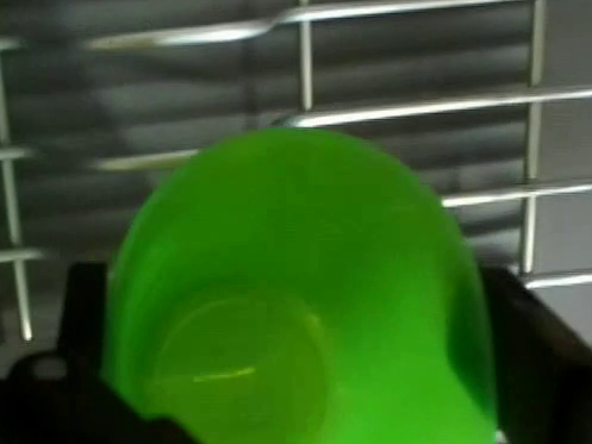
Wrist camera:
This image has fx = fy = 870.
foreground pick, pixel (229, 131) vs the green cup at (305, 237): the green cup at (305, 237)
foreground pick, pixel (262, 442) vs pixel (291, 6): pixel (262, 442)
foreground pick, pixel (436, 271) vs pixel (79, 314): pixel (79, 314)
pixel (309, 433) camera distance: 6.7 in
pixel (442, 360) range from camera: 6.6 in
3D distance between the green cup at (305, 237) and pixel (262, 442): 1.6 in
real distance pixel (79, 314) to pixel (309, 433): 2.2 in
